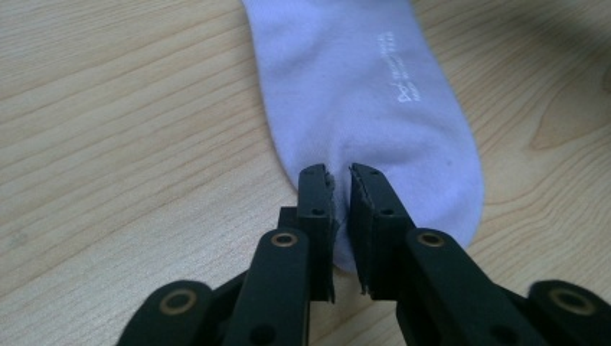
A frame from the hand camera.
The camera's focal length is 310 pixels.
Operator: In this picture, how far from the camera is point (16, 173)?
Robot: I'd estimate 11.4 centimeters.
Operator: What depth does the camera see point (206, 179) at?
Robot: Estimated at 11.8 centimeters.
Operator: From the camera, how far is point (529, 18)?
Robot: Depth: 16.4 centimeters.
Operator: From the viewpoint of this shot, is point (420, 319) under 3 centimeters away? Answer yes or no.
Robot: No
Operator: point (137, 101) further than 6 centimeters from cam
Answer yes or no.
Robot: Yes
